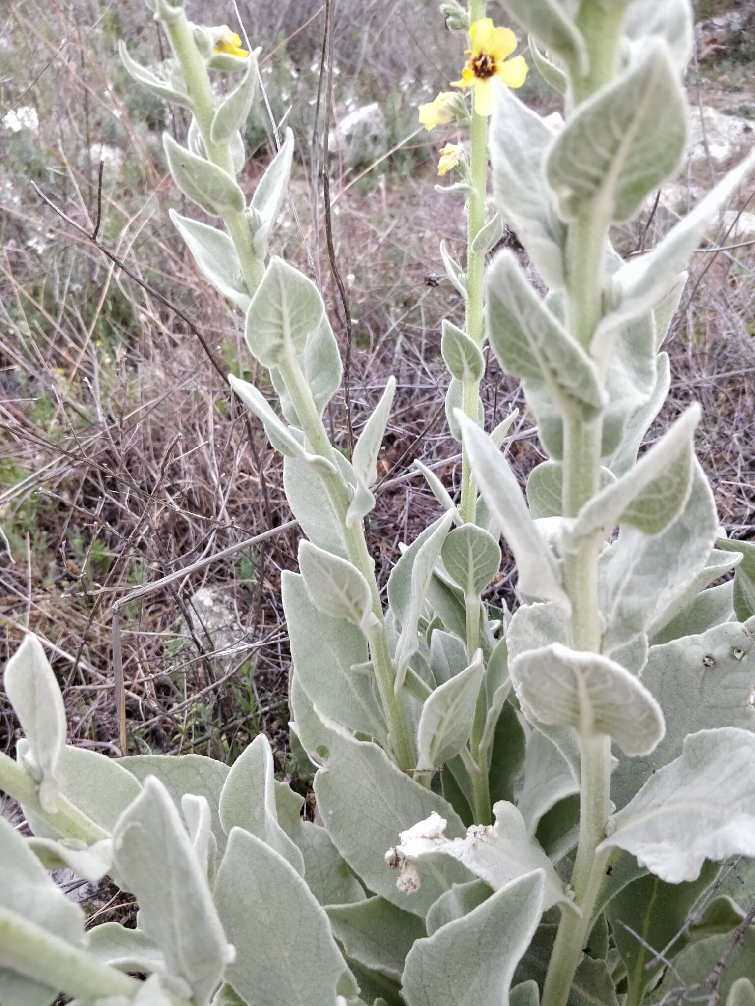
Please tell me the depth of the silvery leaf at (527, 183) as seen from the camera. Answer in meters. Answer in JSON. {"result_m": 0.520}
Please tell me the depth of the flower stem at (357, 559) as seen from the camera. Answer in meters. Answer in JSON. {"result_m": 0.771}
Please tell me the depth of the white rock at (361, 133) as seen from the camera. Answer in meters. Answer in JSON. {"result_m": 2.932}
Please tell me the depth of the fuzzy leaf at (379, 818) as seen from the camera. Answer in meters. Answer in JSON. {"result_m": 0.752}
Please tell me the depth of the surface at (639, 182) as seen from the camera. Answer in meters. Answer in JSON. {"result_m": 0.486}
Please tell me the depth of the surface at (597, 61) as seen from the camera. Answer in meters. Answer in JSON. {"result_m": 0.483}
